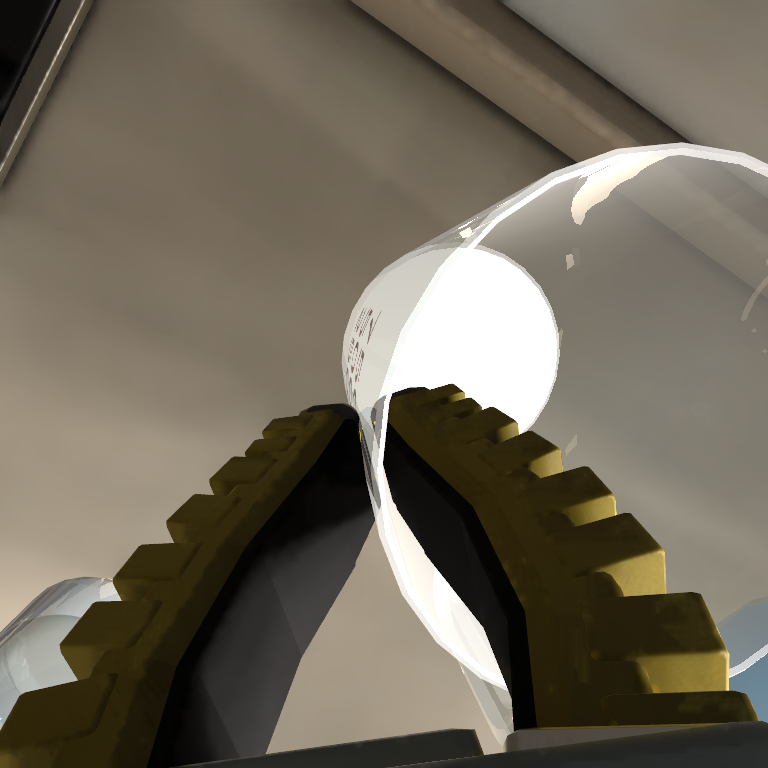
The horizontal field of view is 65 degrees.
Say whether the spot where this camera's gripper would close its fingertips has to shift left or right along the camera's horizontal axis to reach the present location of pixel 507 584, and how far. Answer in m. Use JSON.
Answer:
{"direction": "right", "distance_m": 0.018}

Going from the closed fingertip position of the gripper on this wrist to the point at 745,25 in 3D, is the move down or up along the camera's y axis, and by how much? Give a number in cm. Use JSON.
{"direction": "up", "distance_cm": 9.8}

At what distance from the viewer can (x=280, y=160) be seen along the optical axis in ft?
0.796

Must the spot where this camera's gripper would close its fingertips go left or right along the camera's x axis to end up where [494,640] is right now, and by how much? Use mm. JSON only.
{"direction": "right", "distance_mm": 18}

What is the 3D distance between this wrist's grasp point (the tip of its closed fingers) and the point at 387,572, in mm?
157

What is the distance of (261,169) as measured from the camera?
24.3 cm

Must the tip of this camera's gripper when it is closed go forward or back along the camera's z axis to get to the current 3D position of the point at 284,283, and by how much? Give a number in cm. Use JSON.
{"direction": "forward", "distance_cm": 11.3}

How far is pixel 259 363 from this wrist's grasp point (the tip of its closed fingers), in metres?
0.133

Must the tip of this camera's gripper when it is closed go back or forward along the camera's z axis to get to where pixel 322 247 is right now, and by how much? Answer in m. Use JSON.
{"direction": "forward", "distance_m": 0.110}

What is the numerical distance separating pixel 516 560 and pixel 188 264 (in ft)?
0.690

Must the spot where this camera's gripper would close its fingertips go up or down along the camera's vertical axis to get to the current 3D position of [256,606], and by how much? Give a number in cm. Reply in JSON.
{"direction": "down", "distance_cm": 1.8}

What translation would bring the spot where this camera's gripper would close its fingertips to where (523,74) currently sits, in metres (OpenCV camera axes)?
(0.047, -0.119, 0.058)

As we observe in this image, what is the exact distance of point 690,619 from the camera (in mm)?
64

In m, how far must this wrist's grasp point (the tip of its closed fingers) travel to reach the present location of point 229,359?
0.138

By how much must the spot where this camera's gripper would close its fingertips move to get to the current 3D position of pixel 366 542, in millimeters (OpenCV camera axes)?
(-7, 56, 137)

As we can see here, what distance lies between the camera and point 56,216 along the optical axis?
0.806 ft

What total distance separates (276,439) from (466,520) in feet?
0.161

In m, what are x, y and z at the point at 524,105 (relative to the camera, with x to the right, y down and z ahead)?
(0.051, -0.101, 0.217)

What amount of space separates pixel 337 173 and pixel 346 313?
0.057 meters

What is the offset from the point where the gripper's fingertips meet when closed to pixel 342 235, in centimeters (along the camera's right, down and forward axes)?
(-1.6, -7.8, 10.9)
